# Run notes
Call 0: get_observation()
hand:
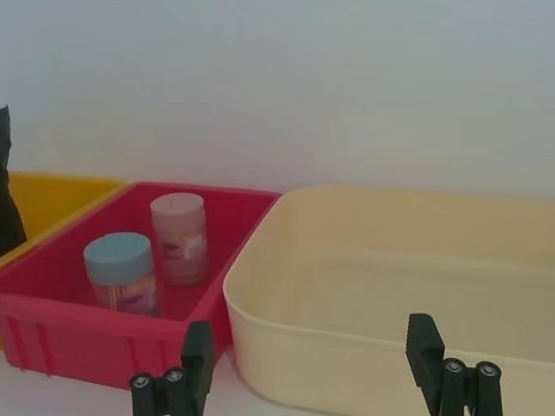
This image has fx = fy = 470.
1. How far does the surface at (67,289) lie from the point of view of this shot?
16.5 in
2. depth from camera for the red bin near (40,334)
13.0 in
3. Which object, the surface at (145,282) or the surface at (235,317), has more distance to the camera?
The surface at (145,282)
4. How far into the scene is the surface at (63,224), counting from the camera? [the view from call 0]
17.0 in
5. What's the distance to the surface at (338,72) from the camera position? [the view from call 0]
18.8 in
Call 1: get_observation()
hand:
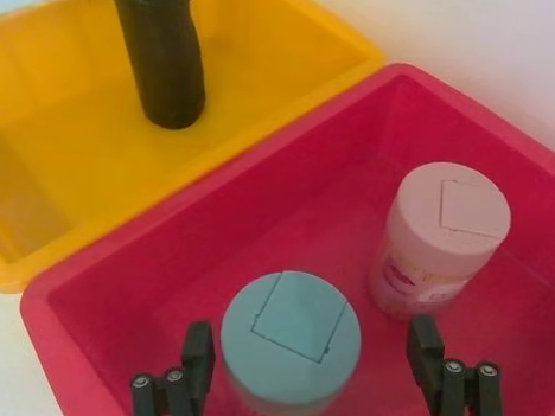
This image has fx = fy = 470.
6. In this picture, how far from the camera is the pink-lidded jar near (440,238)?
7.7 in
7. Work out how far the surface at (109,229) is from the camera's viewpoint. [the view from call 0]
18.9 in
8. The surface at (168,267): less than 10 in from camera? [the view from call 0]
Nope
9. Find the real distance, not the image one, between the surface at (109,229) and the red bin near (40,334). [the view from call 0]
6.4 in
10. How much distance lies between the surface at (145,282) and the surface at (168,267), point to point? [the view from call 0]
3.4 in
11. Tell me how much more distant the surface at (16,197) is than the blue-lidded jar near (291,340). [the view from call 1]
5.6 in
